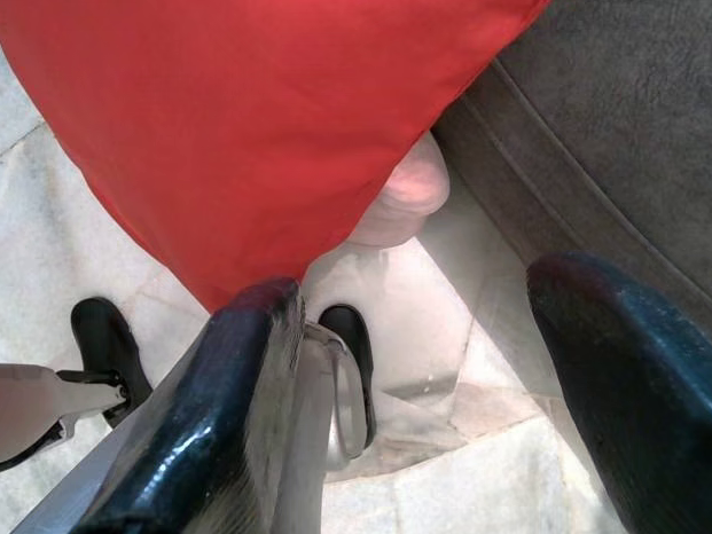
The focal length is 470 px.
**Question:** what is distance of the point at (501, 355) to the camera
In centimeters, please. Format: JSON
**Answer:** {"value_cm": 63.4}

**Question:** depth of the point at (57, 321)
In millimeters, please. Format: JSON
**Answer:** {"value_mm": 646}

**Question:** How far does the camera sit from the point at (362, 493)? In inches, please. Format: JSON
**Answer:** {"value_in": 25.6}

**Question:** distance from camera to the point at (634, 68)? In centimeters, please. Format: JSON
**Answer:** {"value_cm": 19.1}

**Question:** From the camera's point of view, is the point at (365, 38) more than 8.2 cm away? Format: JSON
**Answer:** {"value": true}

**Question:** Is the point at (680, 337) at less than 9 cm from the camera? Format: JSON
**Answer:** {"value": true}

